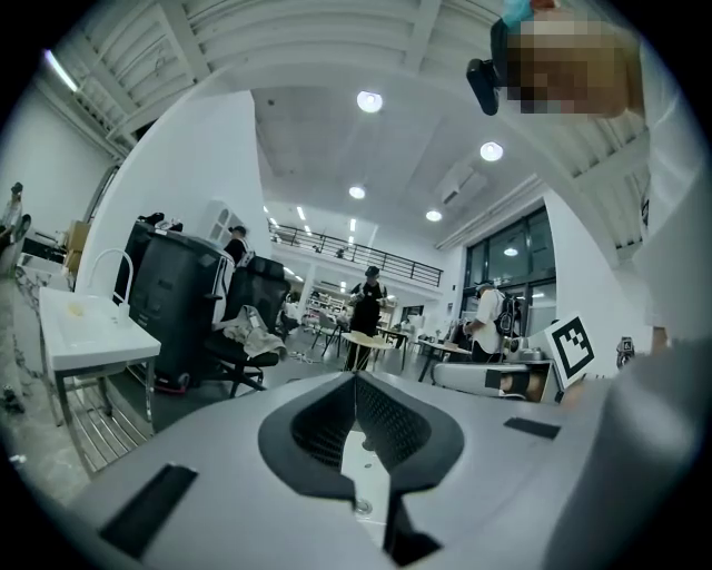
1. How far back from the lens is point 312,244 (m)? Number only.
6.98
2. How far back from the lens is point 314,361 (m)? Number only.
2.54
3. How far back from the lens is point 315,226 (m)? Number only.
7.71
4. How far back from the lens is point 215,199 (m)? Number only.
1.98
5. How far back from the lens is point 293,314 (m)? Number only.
4.24
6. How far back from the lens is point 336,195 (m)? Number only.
6.30
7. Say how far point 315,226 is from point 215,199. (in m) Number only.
5.94
